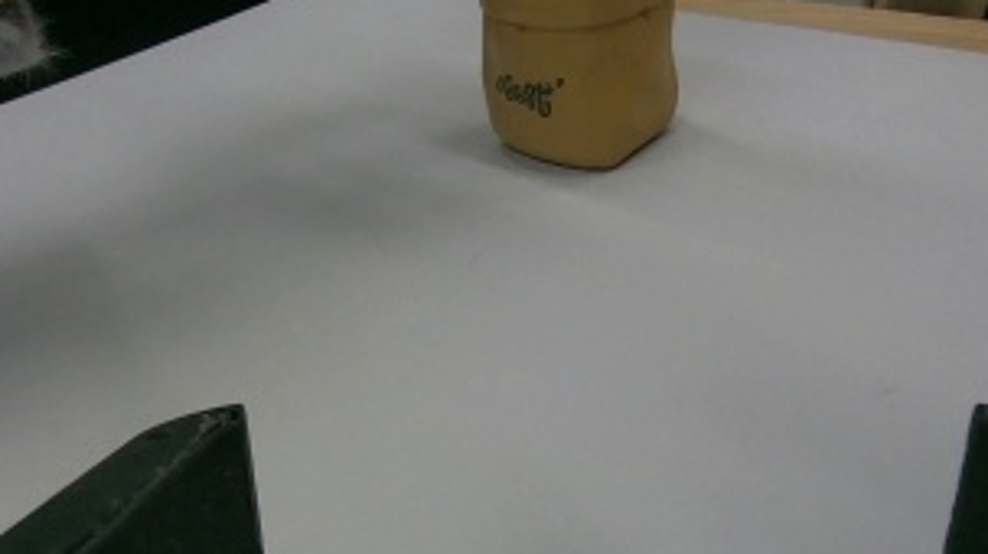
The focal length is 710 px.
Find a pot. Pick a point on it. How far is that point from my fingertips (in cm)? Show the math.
Where the fingertips would meet: at (593, 422), depth ≈ 11.2 cm
Pot: at (582, 79), depth ≈ 27.1 cm
Ahead = object depth - fingertip depth = 27.1 - 11.2 = 15.9 cm
Right of the fingertips ≈ 0.9 cm
Down from the fingertips ≈ -12.2 cm
Straight-line distance = √(ahead² + right² + down²) = √(15.9² + 0.9² + (-12.2)²) = 20.1 cm
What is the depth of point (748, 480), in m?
0.17
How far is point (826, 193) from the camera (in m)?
0.26
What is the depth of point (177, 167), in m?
0.37
